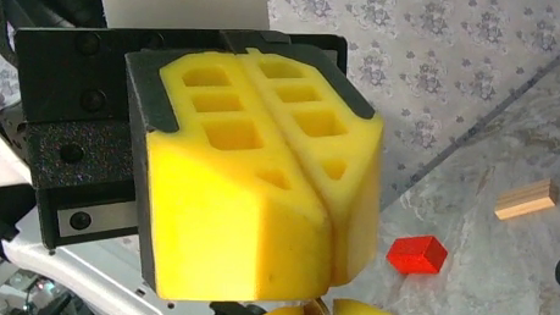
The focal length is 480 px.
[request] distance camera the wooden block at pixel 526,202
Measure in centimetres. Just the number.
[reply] 48.3
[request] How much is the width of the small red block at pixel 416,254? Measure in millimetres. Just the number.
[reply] 42
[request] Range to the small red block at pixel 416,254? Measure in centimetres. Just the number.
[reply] 51.8
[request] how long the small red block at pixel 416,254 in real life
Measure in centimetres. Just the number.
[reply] 6.7
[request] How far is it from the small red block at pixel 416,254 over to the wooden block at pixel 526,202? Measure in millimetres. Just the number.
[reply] 126
